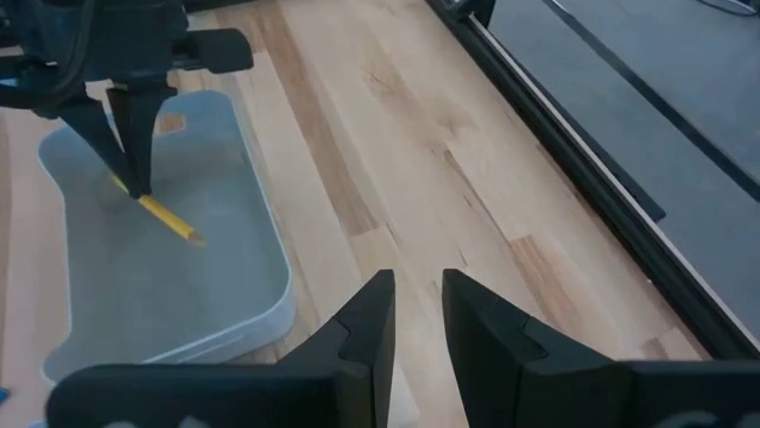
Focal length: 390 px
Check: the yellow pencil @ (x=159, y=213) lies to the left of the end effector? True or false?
True.
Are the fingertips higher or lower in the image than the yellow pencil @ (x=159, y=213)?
Lower.
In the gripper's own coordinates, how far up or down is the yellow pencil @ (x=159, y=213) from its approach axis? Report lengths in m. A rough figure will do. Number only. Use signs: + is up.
-0.04
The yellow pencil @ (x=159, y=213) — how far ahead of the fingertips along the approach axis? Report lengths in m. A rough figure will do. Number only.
0.18
